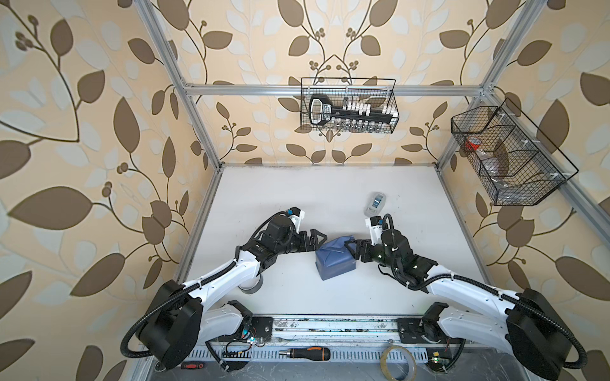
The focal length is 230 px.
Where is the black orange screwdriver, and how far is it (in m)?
(322, 353), 0.689 m
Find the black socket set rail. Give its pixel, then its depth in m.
(350, 115), 0.855 m
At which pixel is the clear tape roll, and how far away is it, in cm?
(386, 352), 70.7 cm
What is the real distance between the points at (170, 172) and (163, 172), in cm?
5.2
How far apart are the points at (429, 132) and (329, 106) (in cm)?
55.6
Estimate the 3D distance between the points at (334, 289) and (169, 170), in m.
0.762
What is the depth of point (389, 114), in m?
0.840
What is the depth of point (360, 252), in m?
0.742
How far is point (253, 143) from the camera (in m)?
1.153
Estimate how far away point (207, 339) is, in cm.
53.2
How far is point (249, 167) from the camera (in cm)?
122.6
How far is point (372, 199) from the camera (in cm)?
103.7
